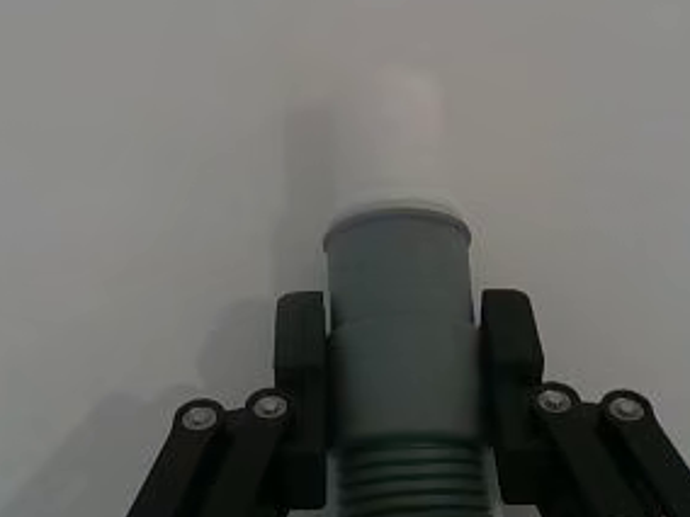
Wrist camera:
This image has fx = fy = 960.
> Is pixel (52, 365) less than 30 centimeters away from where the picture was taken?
Yes
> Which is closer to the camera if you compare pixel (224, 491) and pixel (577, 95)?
Pixel (224, 491)
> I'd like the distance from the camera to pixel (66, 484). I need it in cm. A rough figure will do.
Roughly 19 centimeters
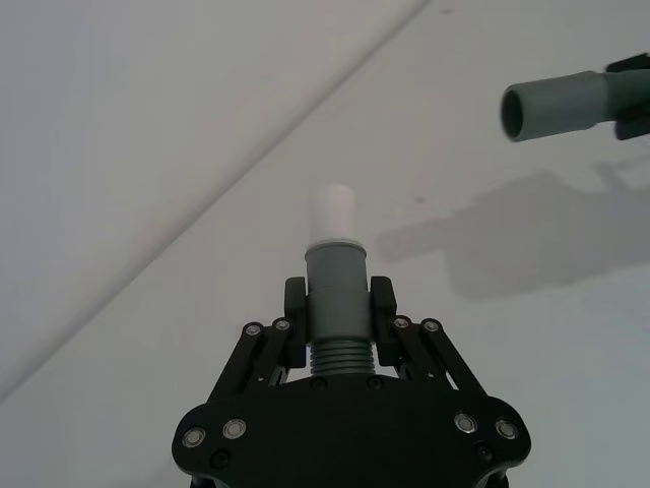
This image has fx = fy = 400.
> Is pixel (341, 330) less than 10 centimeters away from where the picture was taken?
No
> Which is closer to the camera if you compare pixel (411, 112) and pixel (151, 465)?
Pixel (151, 465)
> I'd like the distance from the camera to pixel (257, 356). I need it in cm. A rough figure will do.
Roughly 13 centimeters
